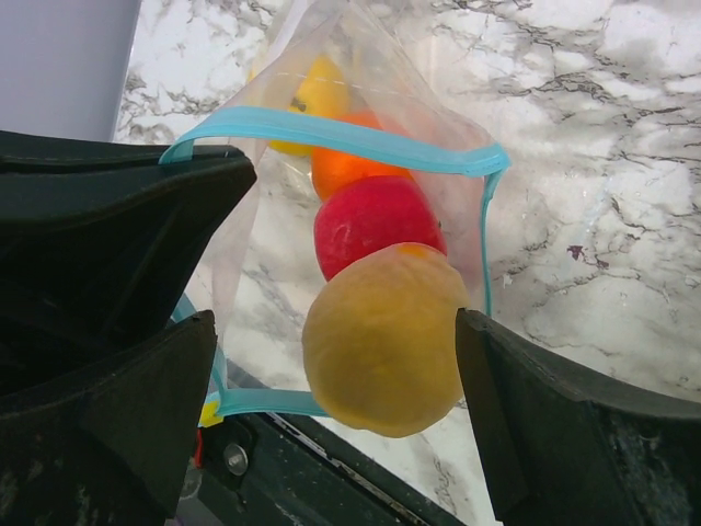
Tell me if point <165, 278> is nearer to the camera than 6.9 centimetres.
no
Where along the depth axis is the yellow-orange fruit at pixel <383, 340>, counting from the camera? A rough figure will do. Write numbers in words.
sixteen centimetres
Measure how far the yellow-orange fruit at pixel <383, 340> and point <447, 27> are from each other. A rough figure will do. Write numbers in words.
twenty-six centimetres
Can you tell how far point <21, 344> is from the camera? A rough figure will do. Write numbers in words.
ten centimetres
Camera distance of point <485, 502>? A rough figure will do. Write numbers in words.
thirty centimetres
Depth of point <447, 27> from the viewer? A rough figure will do. Write numbers in words.
thirty-one centimetres
Range to point <617, 146>? A rough figure will do. Write numbers in words.
twenty-six centimetres
